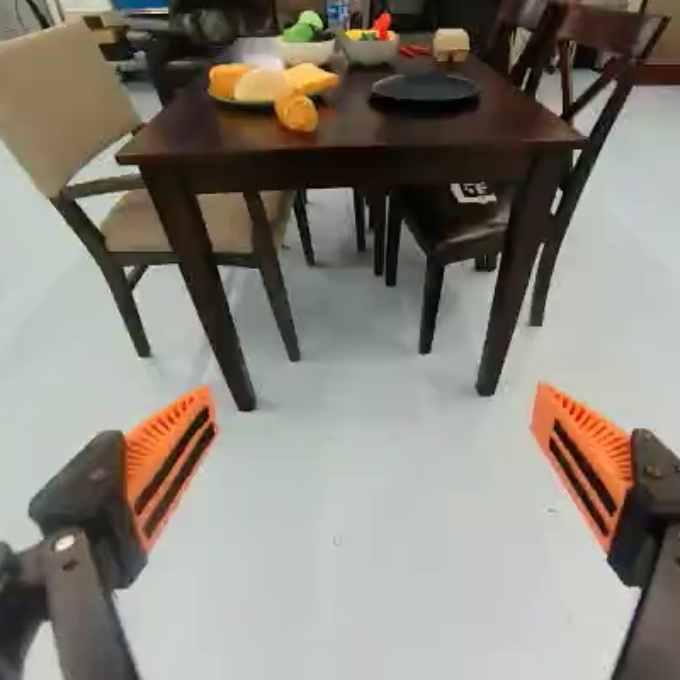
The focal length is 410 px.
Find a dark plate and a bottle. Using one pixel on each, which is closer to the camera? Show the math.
Dark plate: at (417, 87), depth ~ 94.1 cm
Bottle: at (337, 5), depth ~ 114.4 cm
Compare the depths: 94.1 < 114.4
Closer: dark plate
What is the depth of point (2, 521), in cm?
95.0
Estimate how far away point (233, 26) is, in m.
2.910
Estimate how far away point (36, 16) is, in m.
2.248
